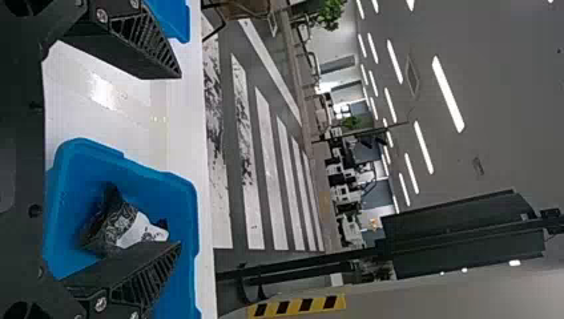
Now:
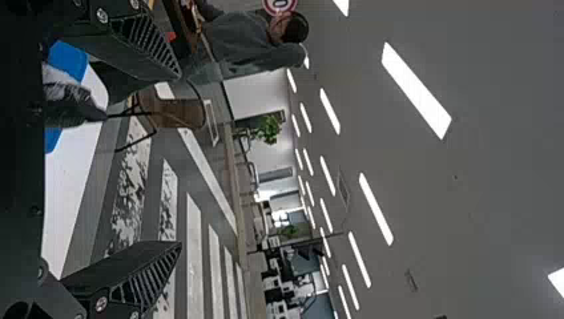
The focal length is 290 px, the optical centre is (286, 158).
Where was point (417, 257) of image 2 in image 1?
[488, 143]
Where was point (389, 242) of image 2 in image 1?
[459, 129]
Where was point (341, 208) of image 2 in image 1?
[408, 96]
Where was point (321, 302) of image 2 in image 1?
[381, 187]
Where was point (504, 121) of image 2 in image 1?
out of view
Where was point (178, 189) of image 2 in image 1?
[247, 83]
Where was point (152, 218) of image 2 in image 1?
[230, 110]
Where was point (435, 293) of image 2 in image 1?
[503, 177]
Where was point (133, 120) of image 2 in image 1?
[201, 15]
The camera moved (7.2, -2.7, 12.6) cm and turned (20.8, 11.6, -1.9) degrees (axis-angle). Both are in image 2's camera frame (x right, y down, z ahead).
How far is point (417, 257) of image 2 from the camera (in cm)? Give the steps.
In image 1: (488, 143)
Lens distortion: small
Without the rotation = (488, 143) rotated by (-20.8, -11.6, 1.9) degrees = (416, 253)
Shift in y = 253 - 257 = -4 px, too small to triangulate
Depth by eye ≈ 370.3 cm
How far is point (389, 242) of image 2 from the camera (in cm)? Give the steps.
In image 1: (459, 129)
Lens distortion: small
Without the rotation = (459, 129) rotated by (-20.8, -11.6, 1.9) degrees = (390, 239)
Shift in y = 239 - 242 = -3 px, too small to triangulate
Depth by eye ≈ 448.3 cm
